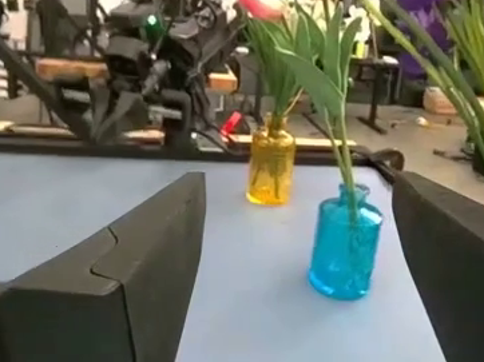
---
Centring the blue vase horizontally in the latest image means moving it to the left.
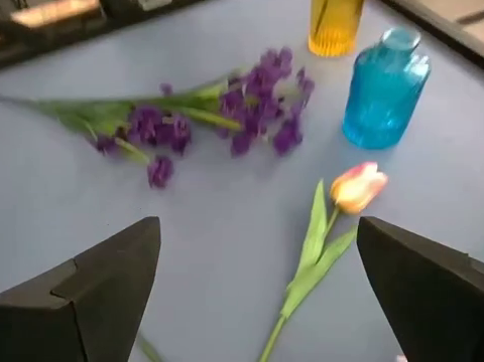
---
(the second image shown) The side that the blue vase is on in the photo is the right.
